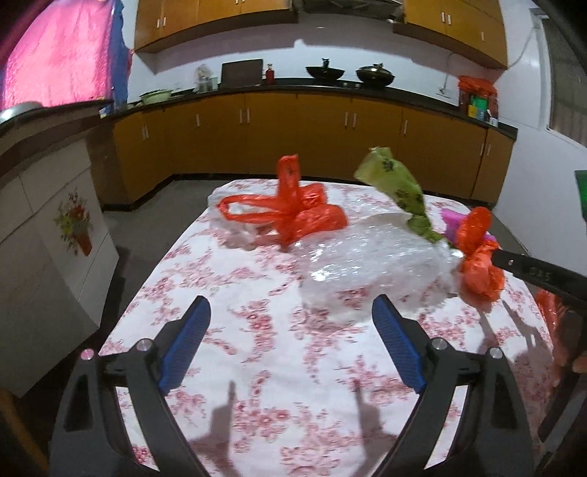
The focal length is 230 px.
**Which is closer to where the photo was taken from, the surface at (255, 118) or the surface at (266, 242)?**
The surface at (266, 242)

**Need depth of the surface at (143, 344) from the camera.**
About 2.5 inches

**What's the distance to the surface at (449, 203) from the camera position?**
About 16.3 inches

**How much distance separates the camera from the surface at (326, 362)?**
About 6.4 inches

**Measure how far the surface at (143, 344) and the surface at (255, 118) are from each other.**
About 65.8 inches

**What's the depth to the surface at (110, 211)?**
About 55.9 inches

**Estimate the camera's range to the surface at (114, 226).**
About 48.2 inches

**I'm wondering how far the surface at (449, 203) is from the surface at (114, 226).**
About 71.1 inches

